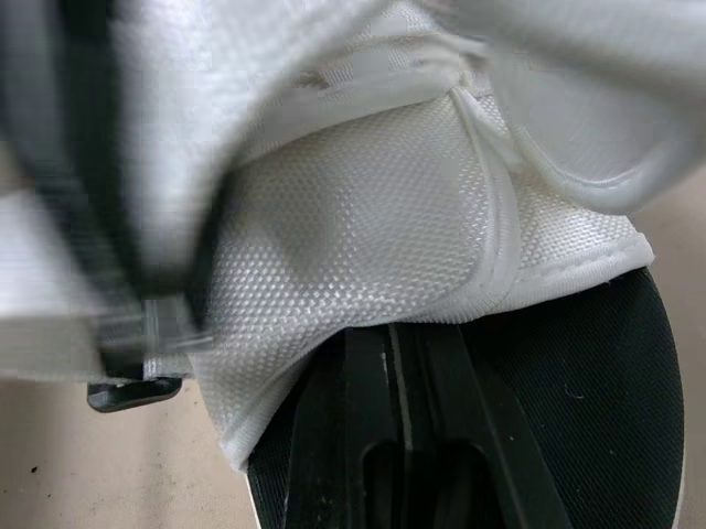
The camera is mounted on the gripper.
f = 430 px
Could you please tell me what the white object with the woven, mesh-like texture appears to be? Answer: It appears to be a piece of white woven fabric with stitched edges, possibly the upper part of a shoe or sandal.
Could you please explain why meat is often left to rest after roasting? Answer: Resting lets the juices settle back through the meat, so less of them run out when it is carved.
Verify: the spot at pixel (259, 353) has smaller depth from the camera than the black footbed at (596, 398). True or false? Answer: True
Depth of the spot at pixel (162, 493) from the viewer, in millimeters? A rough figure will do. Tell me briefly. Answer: 108mm, roughly.
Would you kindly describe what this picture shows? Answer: It is a close-up of white woven fabric with stitched edging over a black, finely textured surface with a rounded end, with dark gripper parts in front and a pale beige surface beneath.
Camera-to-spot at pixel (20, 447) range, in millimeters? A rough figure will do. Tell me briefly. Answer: Estimated at 121mm.
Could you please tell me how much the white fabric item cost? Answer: I'm sorry, but the price of the white fabric item can't be told from a photo.
